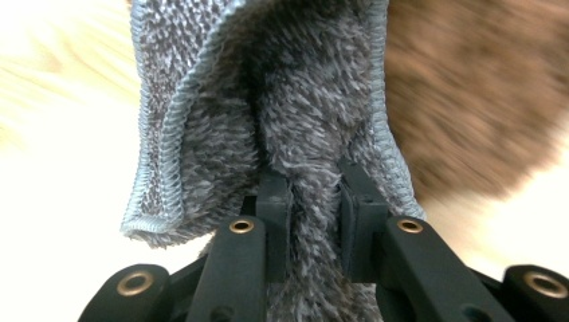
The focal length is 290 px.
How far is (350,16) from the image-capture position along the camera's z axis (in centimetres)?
8.0

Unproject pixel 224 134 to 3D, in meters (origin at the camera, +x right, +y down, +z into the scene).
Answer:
(-0.018, -0.008, 0.089)

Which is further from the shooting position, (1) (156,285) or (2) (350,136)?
(2) (350,136)

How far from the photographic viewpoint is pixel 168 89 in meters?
0.080

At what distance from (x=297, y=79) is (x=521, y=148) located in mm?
181

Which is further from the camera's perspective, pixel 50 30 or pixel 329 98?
pixel 50 30

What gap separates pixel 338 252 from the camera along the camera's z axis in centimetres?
8.3

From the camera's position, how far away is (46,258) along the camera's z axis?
164mm

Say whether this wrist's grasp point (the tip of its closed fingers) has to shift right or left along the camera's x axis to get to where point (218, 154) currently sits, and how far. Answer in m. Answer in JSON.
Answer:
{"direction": "left", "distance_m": 0.029}

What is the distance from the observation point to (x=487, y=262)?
0.163 meters

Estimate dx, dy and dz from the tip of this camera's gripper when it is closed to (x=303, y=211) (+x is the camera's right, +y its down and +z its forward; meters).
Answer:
(-0.003, 0.008, -0.027)

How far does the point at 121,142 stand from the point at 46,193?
0.172 ft

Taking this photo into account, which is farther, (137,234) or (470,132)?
(470,132)

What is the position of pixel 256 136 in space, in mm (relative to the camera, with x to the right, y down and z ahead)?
(-9, -8, 95)

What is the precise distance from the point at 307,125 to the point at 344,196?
0.024 metres

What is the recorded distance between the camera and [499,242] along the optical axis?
167 mm

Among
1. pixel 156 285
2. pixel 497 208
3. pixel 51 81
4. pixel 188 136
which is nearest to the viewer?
pixel 156 285

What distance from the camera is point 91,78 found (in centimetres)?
20.8

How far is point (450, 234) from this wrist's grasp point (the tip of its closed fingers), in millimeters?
111

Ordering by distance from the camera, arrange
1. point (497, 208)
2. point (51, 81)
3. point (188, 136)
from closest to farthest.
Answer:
point (188, 136) → point (497, 208) → point (51, 81)

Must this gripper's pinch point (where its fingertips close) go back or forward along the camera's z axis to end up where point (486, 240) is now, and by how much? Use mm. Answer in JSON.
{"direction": "forward", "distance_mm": 55}

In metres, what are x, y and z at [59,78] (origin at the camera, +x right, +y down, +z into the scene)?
(-0.161, -0.059, 0.208)

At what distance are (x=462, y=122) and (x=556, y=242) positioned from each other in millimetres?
85

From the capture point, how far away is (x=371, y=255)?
76mm

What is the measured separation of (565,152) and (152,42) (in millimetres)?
246

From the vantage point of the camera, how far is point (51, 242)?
167mm

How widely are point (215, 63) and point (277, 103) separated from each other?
0.82 inches
